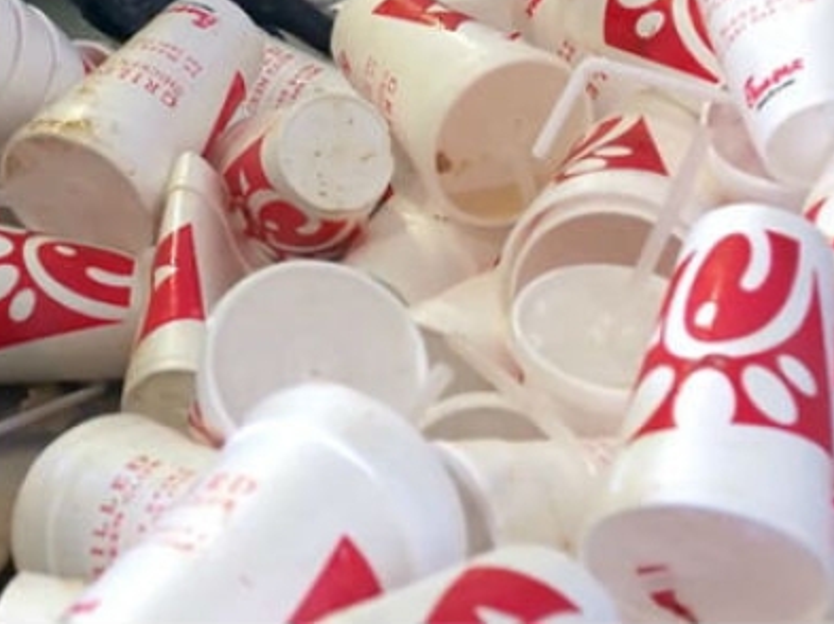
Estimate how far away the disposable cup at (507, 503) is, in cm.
89.5
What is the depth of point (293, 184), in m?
1.227
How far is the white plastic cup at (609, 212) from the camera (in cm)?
112.5
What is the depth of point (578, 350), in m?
1.028
